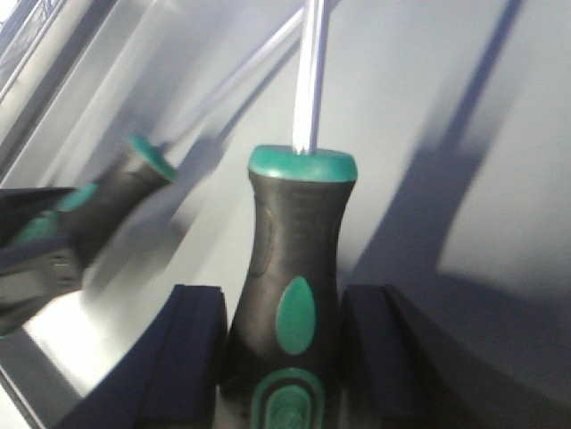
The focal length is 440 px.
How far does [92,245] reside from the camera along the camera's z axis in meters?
0.21

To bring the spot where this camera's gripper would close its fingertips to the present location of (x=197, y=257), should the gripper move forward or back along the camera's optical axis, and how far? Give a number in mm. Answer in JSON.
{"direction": "forward", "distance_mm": 64}

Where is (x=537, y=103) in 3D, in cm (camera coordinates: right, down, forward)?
(7.4, -2.9, 13.0)

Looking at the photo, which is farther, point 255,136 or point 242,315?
point 255,136

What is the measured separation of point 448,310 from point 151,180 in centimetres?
13.5

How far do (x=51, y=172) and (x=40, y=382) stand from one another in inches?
5.19

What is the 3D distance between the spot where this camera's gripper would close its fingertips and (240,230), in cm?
6.2

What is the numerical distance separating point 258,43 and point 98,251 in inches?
4.81

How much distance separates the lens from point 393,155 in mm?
150

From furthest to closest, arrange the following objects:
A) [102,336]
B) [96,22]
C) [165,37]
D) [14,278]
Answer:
[96,22] > [165,37] > [102,336] > [14,278]

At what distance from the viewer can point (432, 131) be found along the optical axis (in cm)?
14.4

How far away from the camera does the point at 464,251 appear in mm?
130

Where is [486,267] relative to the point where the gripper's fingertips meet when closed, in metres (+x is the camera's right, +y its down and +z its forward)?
(0.057, -0.011, 0.006)

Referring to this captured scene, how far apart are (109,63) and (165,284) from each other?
0.15 metres

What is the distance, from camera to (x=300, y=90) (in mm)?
102

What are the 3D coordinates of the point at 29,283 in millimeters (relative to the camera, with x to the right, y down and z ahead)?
(-98, 32, 173)

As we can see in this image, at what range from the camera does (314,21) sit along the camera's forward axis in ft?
0.33

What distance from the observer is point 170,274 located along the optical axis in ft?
0.62

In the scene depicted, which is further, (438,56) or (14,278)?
(14,278)

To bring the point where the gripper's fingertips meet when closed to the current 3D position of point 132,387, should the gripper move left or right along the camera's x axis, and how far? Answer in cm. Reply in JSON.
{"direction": "left", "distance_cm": 2.6}

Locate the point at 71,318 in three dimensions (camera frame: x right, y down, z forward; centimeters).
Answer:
(-10.4, 5.8, 21.9)

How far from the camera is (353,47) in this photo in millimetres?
170

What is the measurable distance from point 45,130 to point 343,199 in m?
0.25

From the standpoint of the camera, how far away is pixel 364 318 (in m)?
0.10

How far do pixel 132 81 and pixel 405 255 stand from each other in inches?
7.46

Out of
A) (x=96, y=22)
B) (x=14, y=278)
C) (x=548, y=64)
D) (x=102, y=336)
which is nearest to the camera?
(x=548, y=64)

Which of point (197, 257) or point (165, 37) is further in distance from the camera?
point (165, 37)
